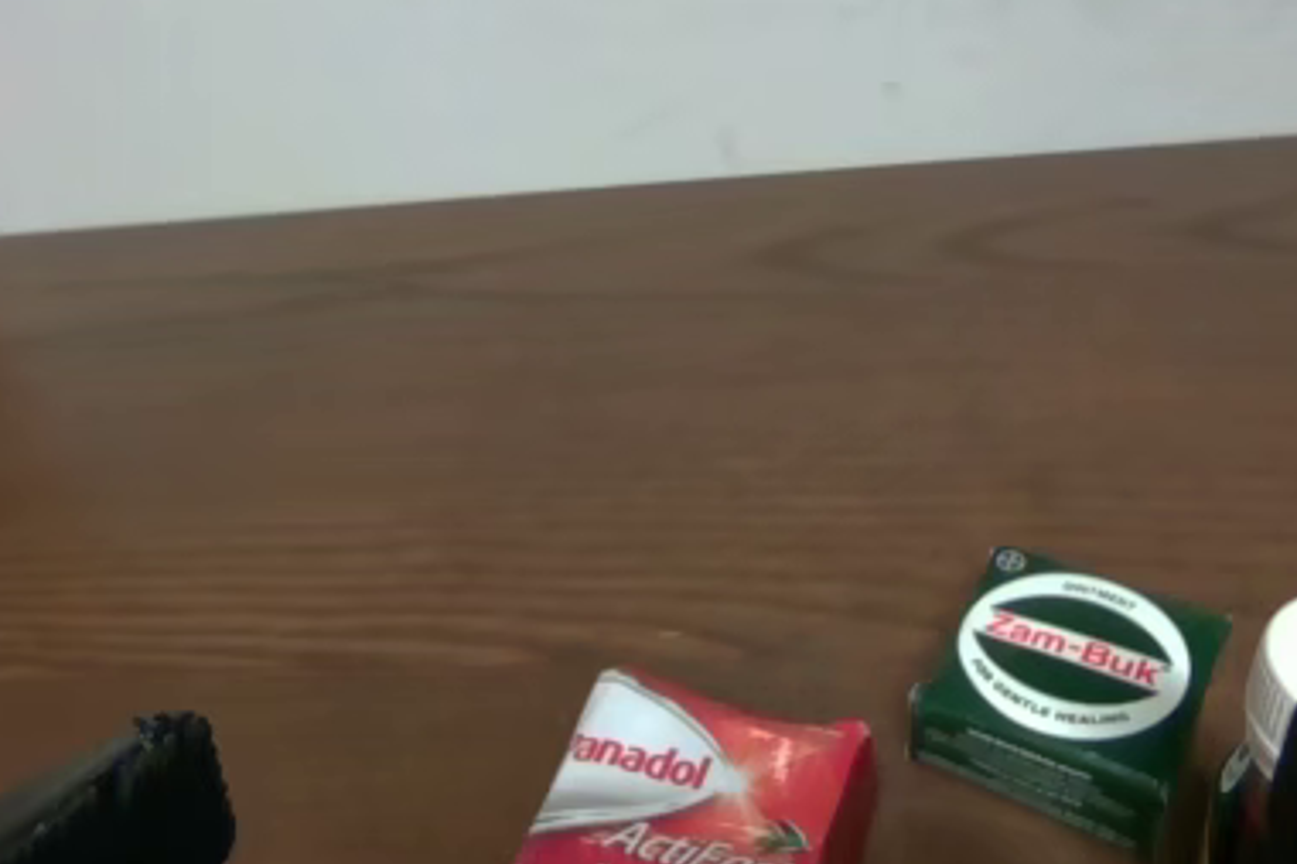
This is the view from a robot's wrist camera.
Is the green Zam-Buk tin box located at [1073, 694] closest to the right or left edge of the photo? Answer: right
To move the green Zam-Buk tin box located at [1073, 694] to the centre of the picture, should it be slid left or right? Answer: left
